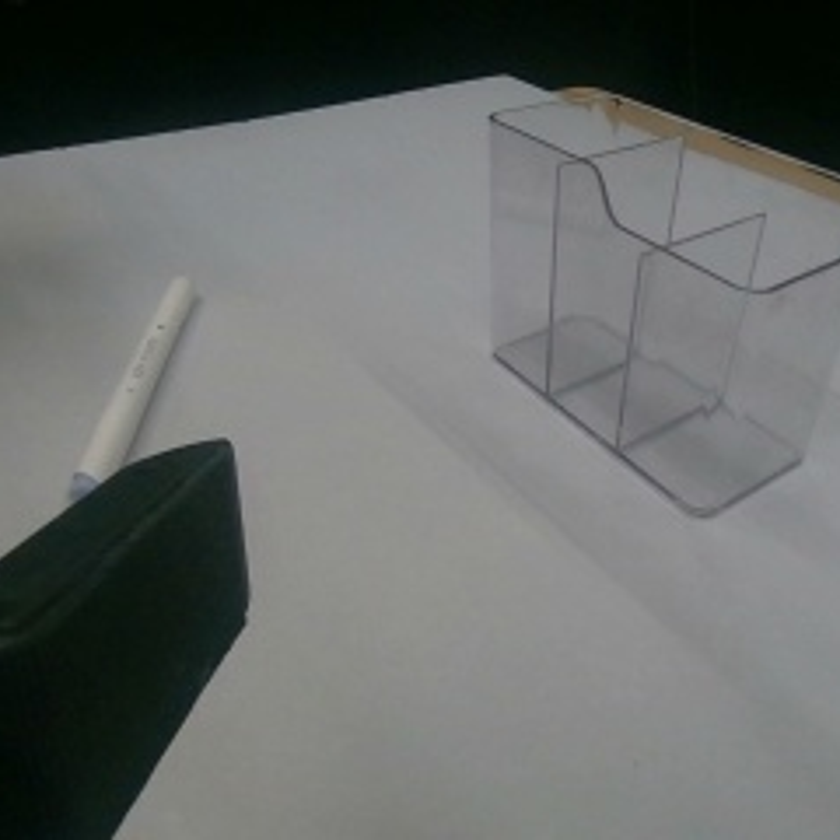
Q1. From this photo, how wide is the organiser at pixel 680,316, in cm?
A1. It's about 13.1 centimeters across.

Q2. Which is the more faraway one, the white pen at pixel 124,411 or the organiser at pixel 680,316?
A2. The white pen is further.

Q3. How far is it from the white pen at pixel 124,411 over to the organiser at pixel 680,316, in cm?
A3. Roughly 20.2 centimeters.

